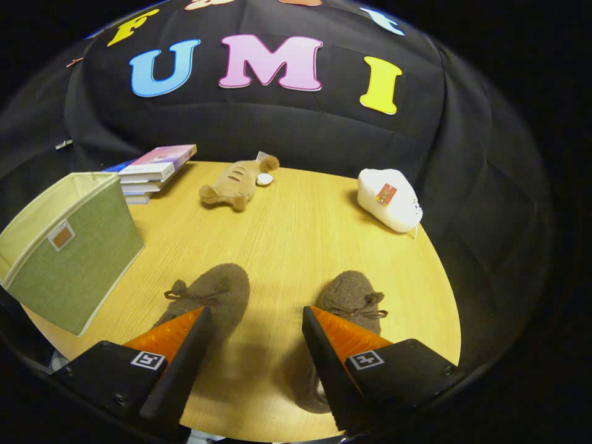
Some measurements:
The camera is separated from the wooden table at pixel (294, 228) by 420 millimeters.
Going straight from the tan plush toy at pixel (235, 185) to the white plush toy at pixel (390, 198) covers 347 millimeters.
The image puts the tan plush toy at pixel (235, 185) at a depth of 443 millimeters.
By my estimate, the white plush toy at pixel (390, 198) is 408 millimeters from the camera.
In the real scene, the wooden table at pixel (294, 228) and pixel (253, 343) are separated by 268 millimeters, point to point.
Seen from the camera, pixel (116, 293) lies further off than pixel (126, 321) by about 32 millimeters.
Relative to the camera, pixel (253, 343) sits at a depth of 213 millimeters.
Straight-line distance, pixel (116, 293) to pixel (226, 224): 275 millimeters.
